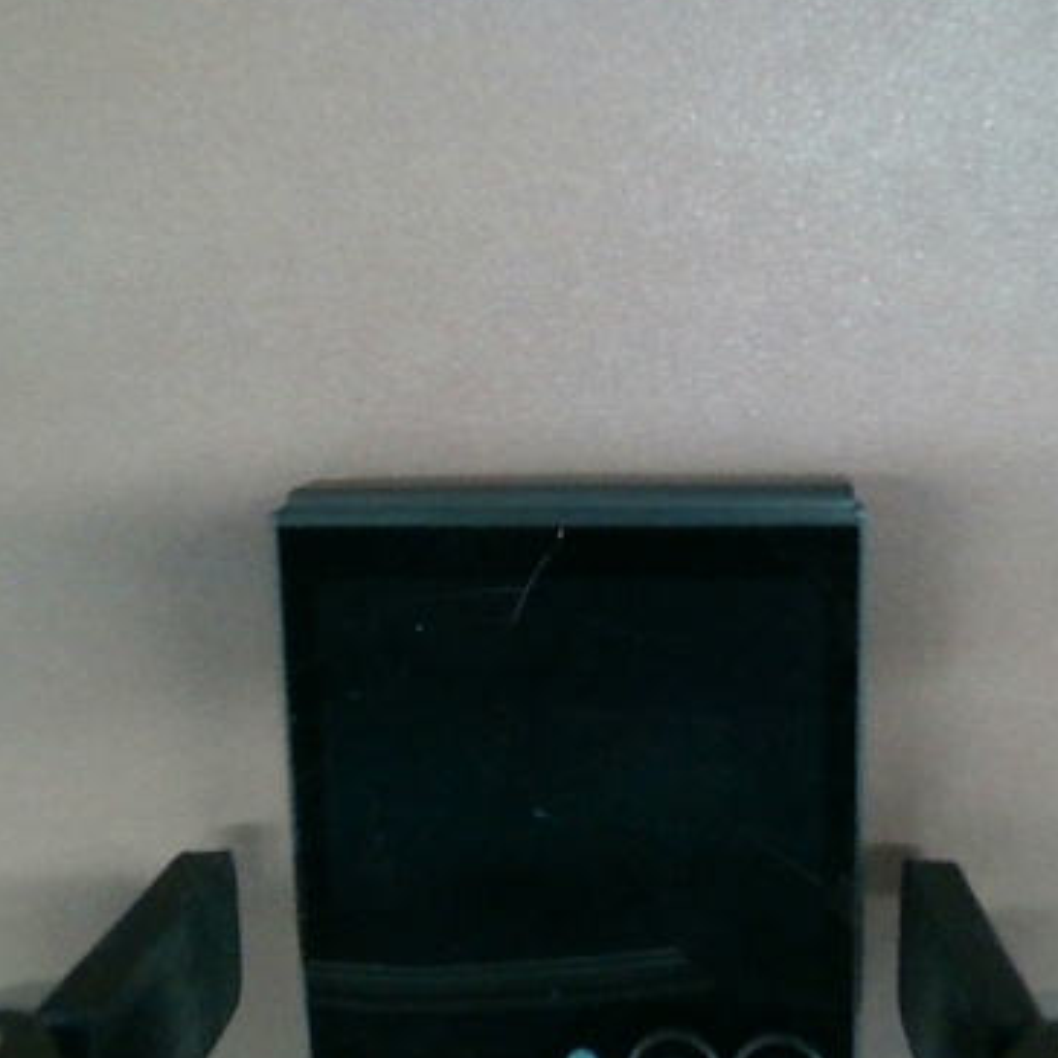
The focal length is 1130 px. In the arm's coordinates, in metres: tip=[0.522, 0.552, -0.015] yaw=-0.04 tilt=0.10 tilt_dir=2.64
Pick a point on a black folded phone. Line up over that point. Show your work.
Black folded phone: at (571, 789)
Going straight down, the gripper lands at: (578, 881)
Gap right in the image ≈ 0.002 m
Gap up in the image ≈ 0.022 m
Image right, in the arm's axes = (cos(yaw), sin(yaw)) = (cos(-0.04), sin(-0.04)) = (0.999, -0.040)
Image up, in the arm's axes = (-sin(yaw), cos(yaw)) = (0.040, 0.999)
Move = gap right × image right + gap up × image up = 0.002 × (0.999, -0.040) + 0.022 × (0.040, 0.999) = (0.003, 0.022) m
New position = tip + move = (0.522, 0.552) + (0.003, 0.022) = (0.525, 0.574) m
Distance to move = √(0.003² + 0.022²) = 0.022 m
Already lined up (within 0.02 m)? 0.022 ≥ 0.02, so no
